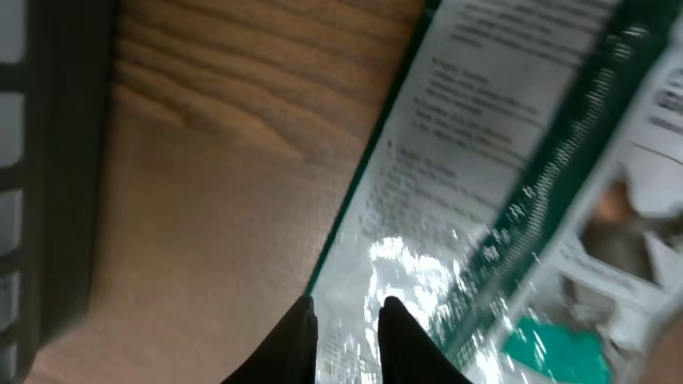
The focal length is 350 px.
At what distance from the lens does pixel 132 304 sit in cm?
19.0

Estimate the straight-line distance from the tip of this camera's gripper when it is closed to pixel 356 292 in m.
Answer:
0.064

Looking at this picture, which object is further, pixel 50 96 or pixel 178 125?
pixel 178 125

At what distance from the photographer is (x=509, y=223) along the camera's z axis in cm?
13.7

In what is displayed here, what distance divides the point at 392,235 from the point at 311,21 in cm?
9.3

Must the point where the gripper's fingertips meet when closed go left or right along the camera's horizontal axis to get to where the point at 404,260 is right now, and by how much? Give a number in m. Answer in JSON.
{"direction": "right", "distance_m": 0.027}

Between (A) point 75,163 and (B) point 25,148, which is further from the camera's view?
(A) point 75,163

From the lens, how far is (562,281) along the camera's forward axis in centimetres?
13.7

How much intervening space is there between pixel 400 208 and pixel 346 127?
0.133 feet

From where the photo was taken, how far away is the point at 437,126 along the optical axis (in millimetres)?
135

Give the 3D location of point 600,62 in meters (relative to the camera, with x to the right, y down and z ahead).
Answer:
(0.089, -0.045, 0.119)

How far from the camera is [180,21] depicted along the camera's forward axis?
149 millimetres

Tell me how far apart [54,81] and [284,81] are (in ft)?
0.283

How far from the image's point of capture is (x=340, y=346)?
166mm

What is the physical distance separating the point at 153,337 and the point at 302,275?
10.1 cm

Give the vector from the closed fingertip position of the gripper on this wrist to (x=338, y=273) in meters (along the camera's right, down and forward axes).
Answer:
(-0.001, 0.003, 0.063)

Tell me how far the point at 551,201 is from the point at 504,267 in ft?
0.104

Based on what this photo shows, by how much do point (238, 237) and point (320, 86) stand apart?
8.0cm

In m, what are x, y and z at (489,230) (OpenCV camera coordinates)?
(0.058, 0.015, 0.139)

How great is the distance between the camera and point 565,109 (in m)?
0.124

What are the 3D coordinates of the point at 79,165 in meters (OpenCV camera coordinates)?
(-0.121, -0.012, 0.157)

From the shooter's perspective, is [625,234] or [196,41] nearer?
[625,234]

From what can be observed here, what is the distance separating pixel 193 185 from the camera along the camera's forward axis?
0.542 ft

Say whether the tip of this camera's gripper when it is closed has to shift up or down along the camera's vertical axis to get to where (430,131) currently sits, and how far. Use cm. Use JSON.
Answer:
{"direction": "up", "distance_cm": 5.8}

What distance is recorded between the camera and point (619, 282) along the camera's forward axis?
132 mm
